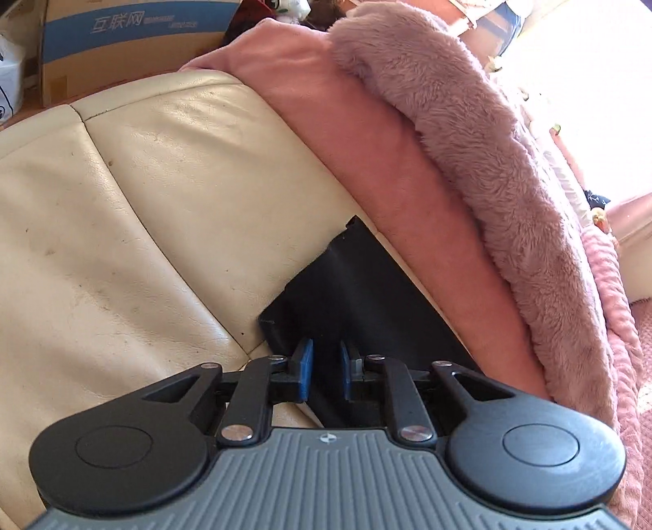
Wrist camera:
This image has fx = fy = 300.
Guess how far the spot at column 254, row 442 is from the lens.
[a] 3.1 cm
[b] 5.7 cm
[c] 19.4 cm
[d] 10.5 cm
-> [b] 5.7 cm
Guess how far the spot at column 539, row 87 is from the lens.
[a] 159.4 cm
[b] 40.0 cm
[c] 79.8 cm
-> [a] 159.4 cm
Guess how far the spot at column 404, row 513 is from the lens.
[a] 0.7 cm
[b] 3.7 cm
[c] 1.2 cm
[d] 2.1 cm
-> [b] 3.7 cm
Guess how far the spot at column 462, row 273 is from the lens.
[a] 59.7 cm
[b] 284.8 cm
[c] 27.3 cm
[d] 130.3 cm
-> [c] 27.3 cm
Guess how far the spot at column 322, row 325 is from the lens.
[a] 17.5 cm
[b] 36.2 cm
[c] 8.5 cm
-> [a] 17.5 cm
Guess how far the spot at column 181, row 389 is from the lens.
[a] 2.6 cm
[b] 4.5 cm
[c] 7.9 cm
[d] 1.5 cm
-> [c] 7.9 cm
